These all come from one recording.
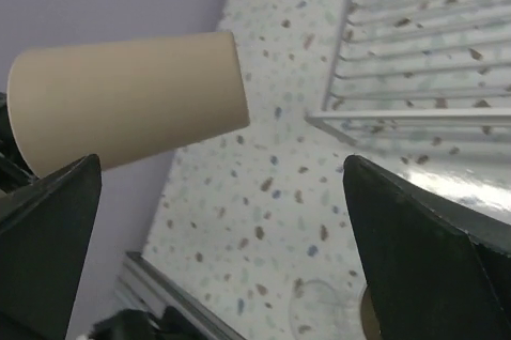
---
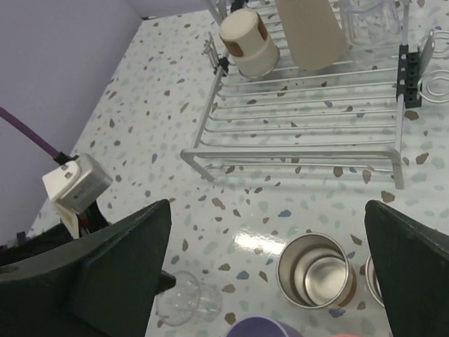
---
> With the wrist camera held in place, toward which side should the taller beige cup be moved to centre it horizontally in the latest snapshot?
Left
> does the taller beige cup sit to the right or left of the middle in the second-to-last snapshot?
Left
